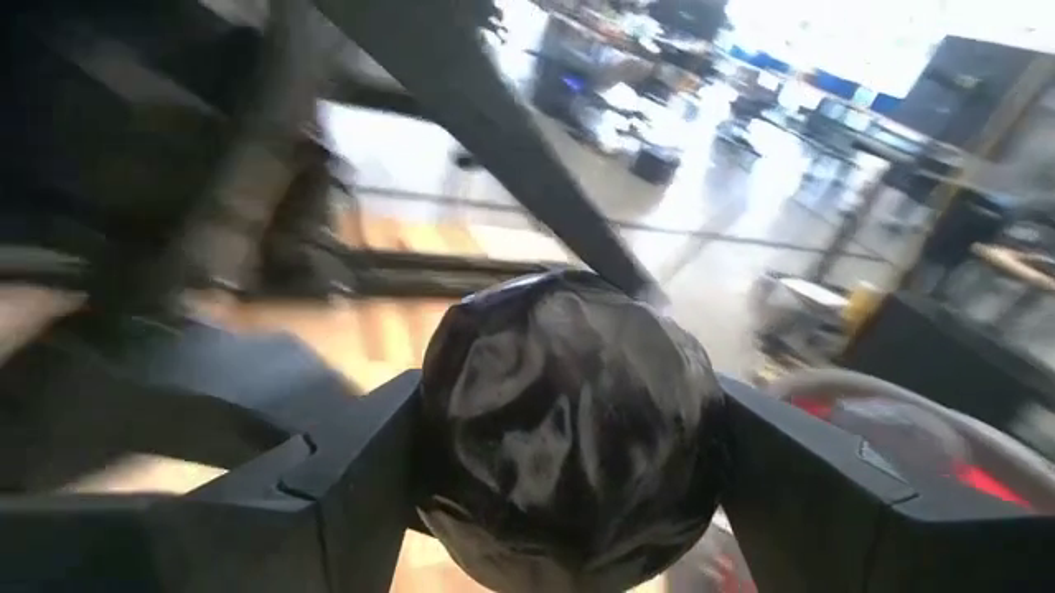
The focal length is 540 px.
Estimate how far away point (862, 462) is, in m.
0.068
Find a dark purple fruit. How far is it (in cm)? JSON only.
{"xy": [571, 422], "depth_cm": 8.2}
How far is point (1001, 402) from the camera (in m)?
1.873
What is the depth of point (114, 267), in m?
0.109
